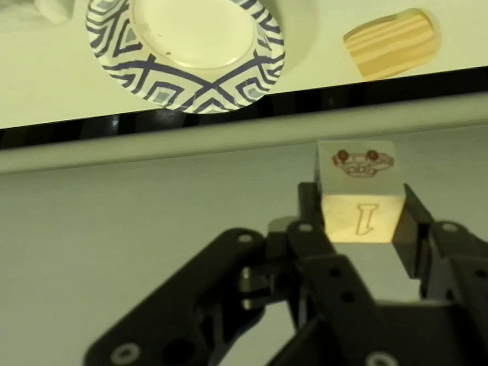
> The wooden mat — how wide is it in reality?
7 cm
> Depth reading at the square block?
15 cm
> What's the distance to the wooden mat from the camera position?
34 cm
